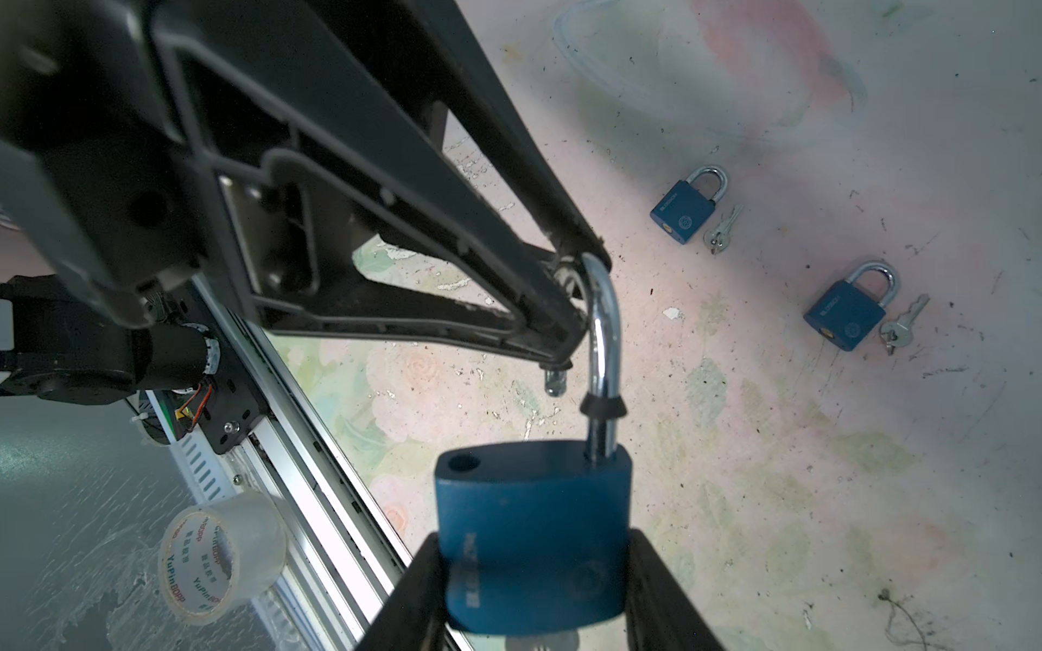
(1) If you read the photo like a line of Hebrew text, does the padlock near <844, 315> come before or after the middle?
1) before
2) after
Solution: 1
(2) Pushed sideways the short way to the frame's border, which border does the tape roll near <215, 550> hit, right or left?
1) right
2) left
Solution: 2
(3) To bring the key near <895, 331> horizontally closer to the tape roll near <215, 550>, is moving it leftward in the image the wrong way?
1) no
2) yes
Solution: 1
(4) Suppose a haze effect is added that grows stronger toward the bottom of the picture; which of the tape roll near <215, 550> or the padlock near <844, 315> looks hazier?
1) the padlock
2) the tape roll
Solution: 2
